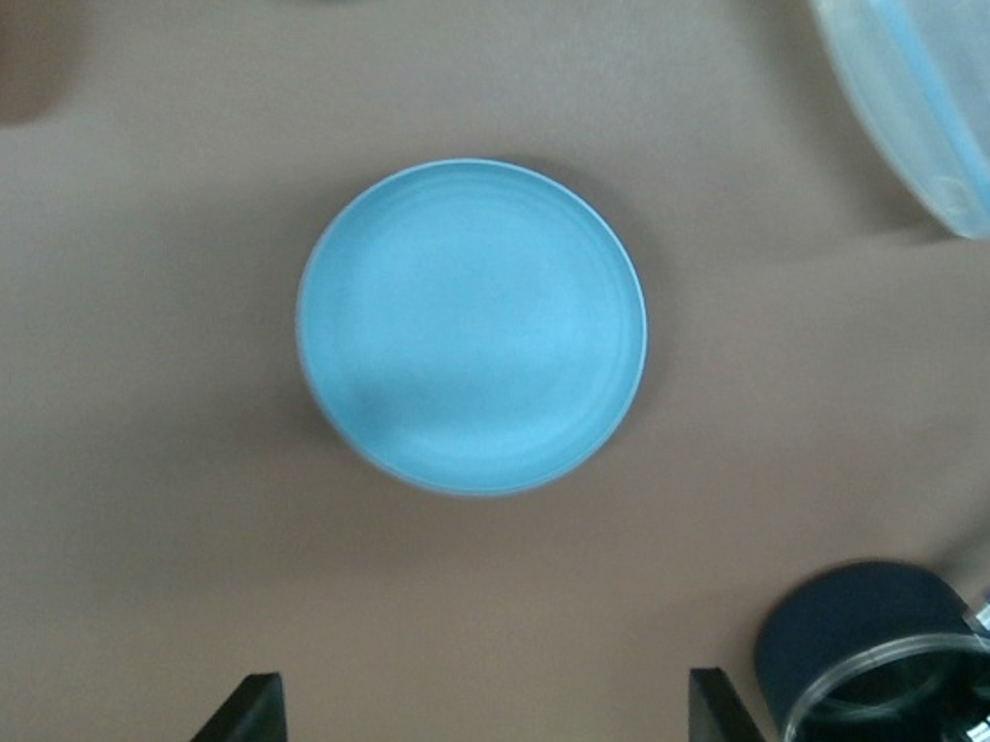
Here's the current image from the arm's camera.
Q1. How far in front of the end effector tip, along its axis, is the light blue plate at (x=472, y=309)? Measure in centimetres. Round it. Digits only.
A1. 27

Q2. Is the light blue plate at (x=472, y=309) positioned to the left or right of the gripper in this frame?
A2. left

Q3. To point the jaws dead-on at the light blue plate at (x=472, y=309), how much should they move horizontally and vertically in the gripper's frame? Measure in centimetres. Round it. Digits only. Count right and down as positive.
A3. (-2, -10)

